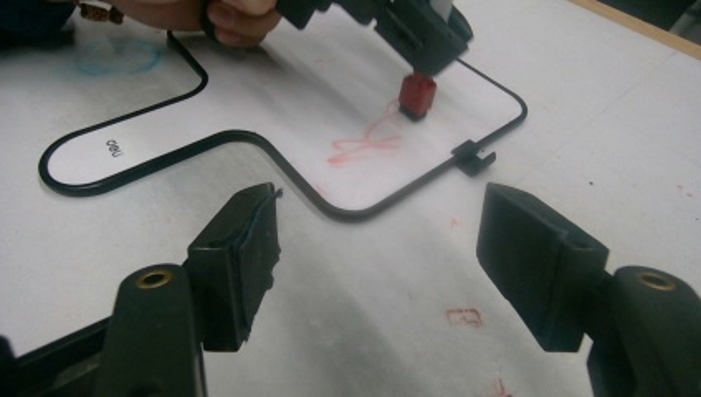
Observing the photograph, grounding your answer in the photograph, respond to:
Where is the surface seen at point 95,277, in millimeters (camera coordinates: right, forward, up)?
(-98, 137, -30)

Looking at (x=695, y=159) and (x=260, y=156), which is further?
(x=695, y=159)

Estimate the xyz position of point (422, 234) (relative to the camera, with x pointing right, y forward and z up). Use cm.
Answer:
(3.3, 16.6, -1.7)

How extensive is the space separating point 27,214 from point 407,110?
0.192m

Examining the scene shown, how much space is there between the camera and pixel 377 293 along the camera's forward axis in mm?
146

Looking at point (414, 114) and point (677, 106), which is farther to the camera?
point (677, 106)

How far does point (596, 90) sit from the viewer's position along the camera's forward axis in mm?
262

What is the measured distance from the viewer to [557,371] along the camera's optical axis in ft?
0.439

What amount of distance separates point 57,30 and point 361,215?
0.751 feet

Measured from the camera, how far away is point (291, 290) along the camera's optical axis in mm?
142

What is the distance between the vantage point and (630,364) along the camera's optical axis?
0.055 m

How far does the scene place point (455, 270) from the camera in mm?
156

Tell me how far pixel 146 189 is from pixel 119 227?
0.021 meters

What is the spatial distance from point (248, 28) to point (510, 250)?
183mm

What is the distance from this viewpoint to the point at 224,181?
17.2 centimetres

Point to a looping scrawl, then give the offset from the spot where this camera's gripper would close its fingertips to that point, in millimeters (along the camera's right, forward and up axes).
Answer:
[364,148], offset (-1, 79, 33)

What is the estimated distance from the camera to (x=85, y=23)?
0.800 ft

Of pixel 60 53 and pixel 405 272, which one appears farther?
pixel 60 53
